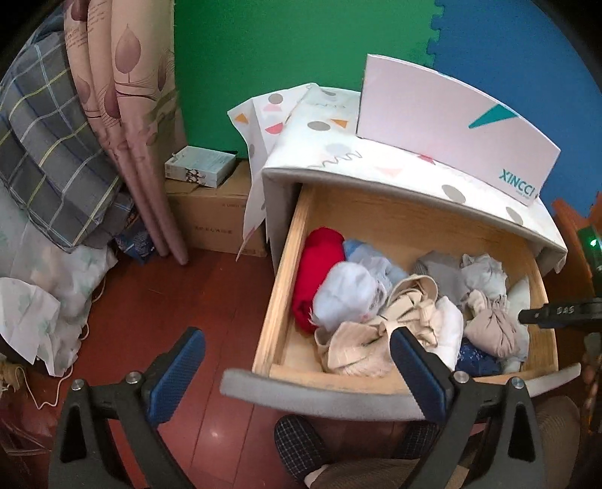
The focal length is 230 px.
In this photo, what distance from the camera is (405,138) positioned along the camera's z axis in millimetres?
237

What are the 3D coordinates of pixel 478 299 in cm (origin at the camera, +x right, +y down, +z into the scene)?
(23.9, 5.4, 23.3)

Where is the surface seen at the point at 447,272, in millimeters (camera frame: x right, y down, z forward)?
(204, 19, 268)

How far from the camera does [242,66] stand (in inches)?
16.18

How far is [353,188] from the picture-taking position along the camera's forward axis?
0.701 feet

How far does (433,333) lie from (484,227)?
311 mm

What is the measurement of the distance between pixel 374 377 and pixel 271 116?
0.472m

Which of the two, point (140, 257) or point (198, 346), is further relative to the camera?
point (140, 257)

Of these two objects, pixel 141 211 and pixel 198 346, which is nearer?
pixel 198 346

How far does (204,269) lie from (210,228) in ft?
0.456

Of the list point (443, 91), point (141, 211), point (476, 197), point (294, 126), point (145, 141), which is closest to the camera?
point (443, 91)

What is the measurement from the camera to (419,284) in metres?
0.227

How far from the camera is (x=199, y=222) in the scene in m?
0.603

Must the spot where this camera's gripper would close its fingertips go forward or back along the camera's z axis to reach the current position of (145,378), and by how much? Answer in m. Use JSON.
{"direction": "back", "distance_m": 0.070}

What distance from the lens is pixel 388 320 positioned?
0.205 metres

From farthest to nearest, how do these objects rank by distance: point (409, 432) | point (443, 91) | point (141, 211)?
point (141, 211), point (409, 432), point (443, 91)

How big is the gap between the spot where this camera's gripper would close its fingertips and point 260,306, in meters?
0.502

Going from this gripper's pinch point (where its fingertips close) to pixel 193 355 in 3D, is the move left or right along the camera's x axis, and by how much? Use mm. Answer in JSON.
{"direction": "left", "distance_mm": 45}

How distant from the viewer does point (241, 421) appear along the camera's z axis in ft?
1.436

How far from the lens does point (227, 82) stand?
1.469 ft

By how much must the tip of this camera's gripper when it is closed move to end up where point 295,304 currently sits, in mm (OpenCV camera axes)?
(-2, 12, 99)

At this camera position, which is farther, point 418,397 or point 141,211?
point 141,211

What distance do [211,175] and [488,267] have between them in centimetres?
63.0

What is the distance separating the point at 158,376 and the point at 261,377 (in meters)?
0.084

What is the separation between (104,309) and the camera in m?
0.573

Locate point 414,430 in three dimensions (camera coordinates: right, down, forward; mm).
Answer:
(272, 402, 374)

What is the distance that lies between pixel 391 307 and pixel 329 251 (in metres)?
0.100
